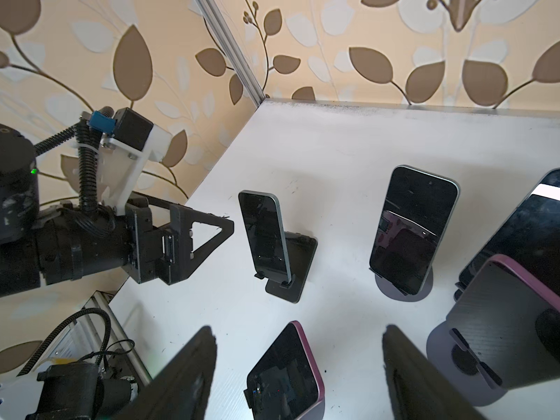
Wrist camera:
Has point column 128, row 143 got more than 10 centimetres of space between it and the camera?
yes
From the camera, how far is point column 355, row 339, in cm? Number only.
34.3
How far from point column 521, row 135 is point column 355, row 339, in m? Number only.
0.423
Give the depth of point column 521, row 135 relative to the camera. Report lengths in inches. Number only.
14.6
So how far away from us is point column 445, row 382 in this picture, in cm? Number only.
6.7
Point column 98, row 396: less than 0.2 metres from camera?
no
